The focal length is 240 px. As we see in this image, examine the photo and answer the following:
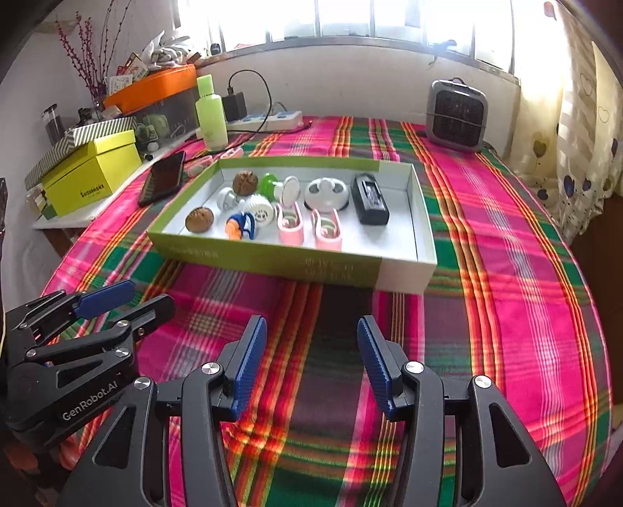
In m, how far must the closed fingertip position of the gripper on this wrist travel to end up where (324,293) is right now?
0.04

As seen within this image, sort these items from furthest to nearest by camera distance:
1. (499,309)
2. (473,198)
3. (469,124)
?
(469,124)
(473,198)
(499,309)

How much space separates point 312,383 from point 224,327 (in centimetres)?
7.3

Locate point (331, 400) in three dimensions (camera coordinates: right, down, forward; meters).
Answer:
(0.012, 0.080, 0.121)

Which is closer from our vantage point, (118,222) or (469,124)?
(118,222)

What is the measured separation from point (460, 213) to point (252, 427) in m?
0.27

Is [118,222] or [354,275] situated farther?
[118,222]

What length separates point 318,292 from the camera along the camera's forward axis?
0.17m

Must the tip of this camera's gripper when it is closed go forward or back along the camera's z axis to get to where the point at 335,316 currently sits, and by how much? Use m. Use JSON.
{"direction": "forward", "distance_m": 0.029}

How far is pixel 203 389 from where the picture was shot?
0.06 meters

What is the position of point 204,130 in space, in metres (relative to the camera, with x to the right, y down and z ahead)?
(-0.196, -0.244, 0.367)

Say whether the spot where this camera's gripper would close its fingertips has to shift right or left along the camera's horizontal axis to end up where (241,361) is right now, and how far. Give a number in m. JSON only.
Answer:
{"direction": "left", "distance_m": 0.027}

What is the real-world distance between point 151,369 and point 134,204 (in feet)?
0.95

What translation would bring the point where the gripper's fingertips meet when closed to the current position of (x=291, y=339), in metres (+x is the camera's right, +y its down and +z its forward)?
(-0.013, 0.014, 0.020)

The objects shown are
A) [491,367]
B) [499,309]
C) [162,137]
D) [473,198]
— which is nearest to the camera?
[491,367]

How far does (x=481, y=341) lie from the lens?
0.13 meters

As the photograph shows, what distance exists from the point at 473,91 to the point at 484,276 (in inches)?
13.91

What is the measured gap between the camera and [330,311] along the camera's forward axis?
16.2 cm

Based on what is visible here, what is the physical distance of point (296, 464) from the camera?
95 mm

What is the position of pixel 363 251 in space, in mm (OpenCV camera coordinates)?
(44, -8, 195)

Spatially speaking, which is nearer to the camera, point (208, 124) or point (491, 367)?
point (491, 367)

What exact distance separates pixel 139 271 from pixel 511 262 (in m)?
0.37

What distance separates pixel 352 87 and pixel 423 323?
610 mm

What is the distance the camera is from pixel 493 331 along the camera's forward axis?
0.436 ft

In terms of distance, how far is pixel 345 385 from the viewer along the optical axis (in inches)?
4.99

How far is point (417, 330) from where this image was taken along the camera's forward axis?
145 mm

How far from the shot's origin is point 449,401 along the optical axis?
61 mm
